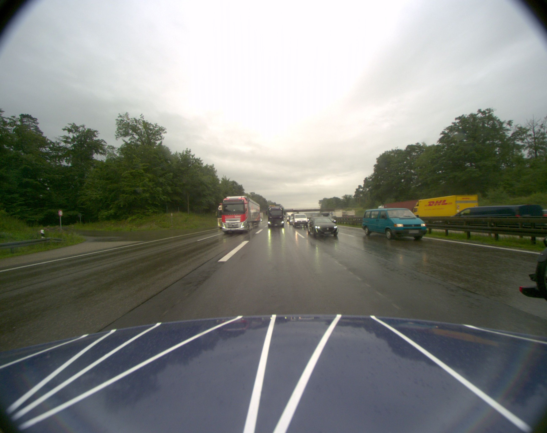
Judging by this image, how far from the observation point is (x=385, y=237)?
38.2ft

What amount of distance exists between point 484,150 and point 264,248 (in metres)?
62.3

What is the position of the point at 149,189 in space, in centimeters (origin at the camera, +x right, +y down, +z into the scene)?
(-2101, -491, 3230)

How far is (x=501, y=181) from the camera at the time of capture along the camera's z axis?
142 feet

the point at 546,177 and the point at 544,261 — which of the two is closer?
the point at 544,261

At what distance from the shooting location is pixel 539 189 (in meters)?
32.9

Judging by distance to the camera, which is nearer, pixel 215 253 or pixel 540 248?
pixel 540 248

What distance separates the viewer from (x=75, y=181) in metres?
45.7

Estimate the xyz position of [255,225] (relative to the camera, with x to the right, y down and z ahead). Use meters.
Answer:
(-2.61, 0.99, 26.01)

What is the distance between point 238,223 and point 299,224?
10.3 meters

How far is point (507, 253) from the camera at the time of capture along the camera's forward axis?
2366 millimetres

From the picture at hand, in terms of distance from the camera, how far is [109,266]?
7.34 metres

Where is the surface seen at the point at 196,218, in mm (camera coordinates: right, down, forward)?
(-15620, -125, 38470)

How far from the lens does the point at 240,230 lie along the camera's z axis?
18736 millimetres

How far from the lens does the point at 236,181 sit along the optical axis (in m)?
79.1

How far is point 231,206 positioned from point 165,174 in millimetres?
22527

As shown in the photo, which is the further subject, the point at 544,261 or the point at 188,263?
the point at 188,263

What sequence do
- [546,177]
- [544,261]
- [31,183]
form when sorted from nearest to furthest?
1. [544,261]
2. [546,177]
3. [31,183]

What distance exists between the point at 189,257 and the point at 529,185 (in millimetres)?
56294

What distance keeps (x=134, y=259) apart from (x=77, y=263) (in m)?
2.01

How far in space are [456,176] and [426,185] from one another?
2092 cm

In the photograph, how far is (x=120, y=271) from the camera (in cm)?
655

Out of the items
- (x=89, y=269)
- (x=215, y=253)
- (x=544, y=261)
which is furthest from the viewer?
(x=215, y=253)
